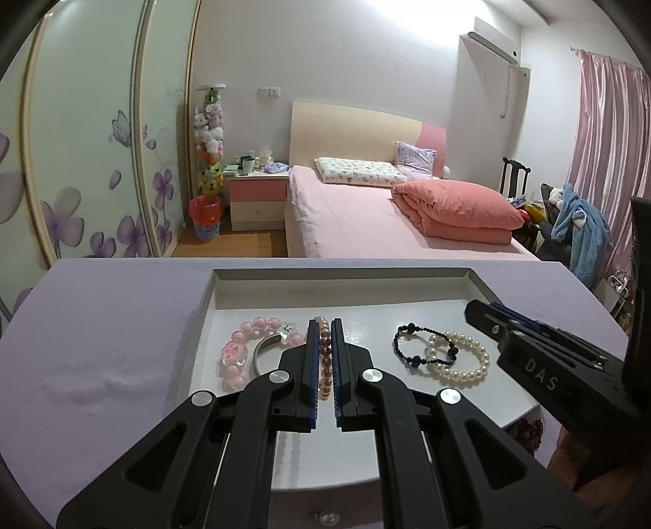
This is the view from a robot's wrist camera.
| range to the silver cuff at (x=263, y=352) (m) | 0.20 |
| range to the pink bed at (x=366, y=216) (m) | 1.26 |
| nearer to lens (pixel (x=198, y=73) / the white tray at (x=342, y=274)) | white tray at (x=342, y=274) |
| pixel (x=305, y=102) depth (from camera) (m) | 1.69 |
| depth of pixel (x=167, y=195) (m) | 1.45 |
